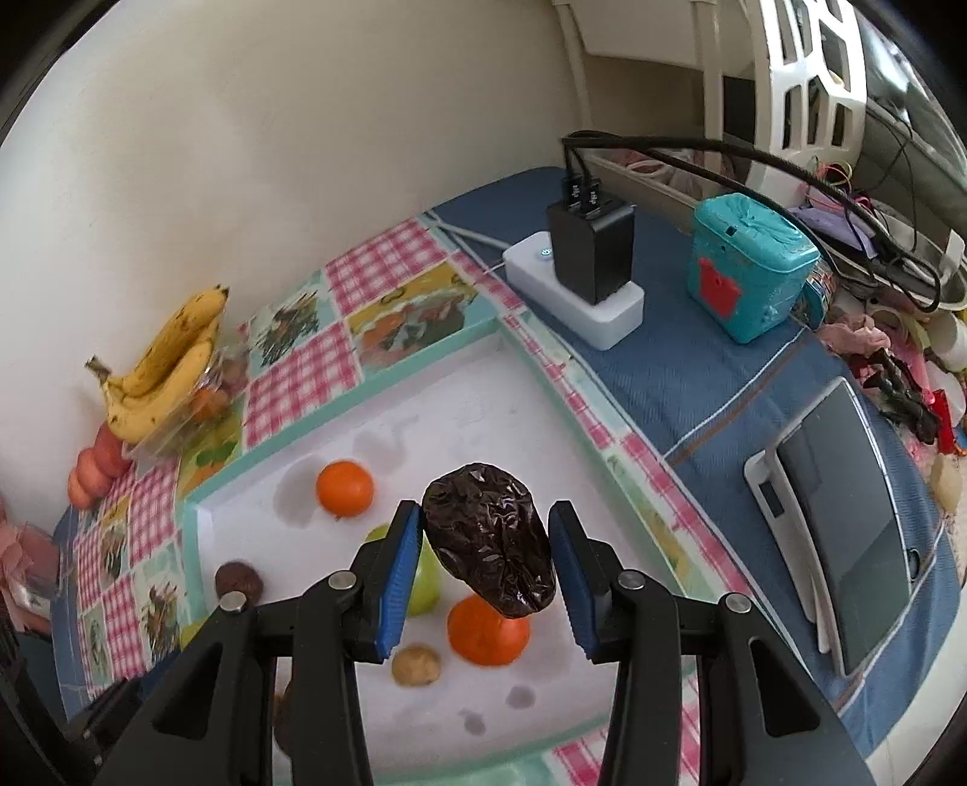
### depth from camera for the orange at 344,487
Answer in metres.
Roughly 0.198 m from the viewpoint.

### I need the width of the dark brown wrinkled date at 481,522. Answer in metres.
Probably around 0.034 m.

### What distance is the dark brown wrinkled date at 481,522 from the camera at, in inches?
It's roughly 4.2 in from the lens.

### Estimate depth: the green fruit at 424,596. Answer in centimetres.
Around 16.1 cm.

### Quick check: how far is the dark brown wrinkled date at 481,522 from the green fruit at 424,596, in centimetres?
~8.2 cm

